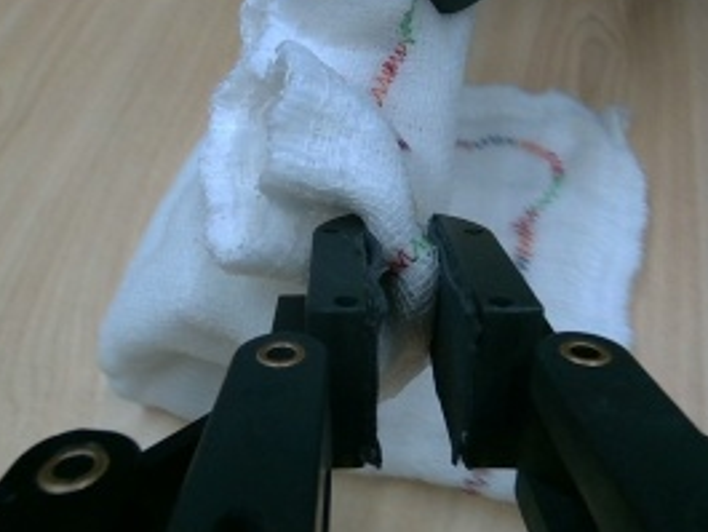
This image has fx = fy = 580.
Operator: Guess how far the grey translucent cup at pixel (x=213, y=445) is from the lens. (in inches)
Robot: I'd need a view that shows the grey translucent cup, and this one doesn't.
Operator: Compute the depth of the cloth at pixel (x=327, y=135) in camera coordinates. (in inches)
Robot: approx. 3.8 in
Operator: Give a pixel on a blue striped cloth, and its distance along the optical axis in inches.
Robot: The camera can't see the blue striped cloth from here.
